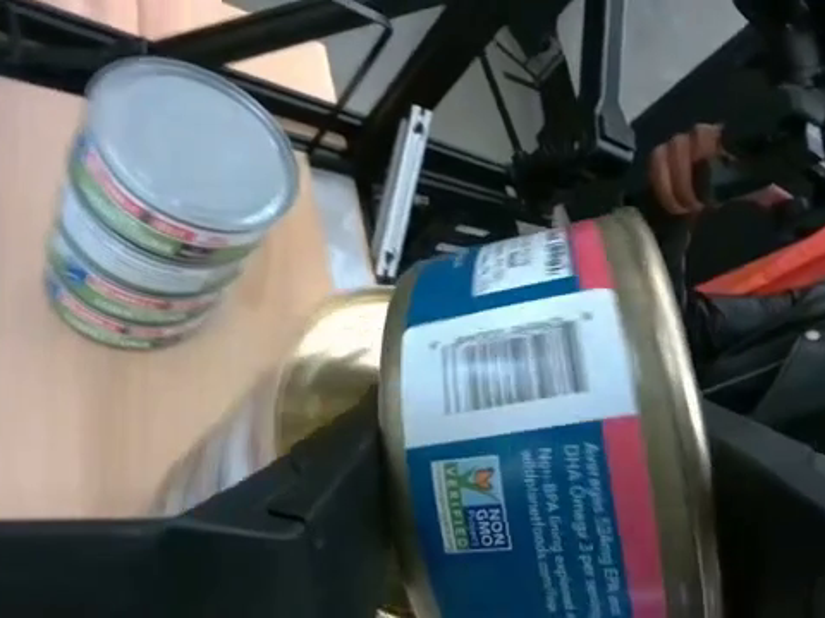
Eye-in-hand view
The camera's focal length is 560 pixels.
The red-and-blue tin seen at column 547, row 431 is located 3.7 cm from the end effector's fingertips.
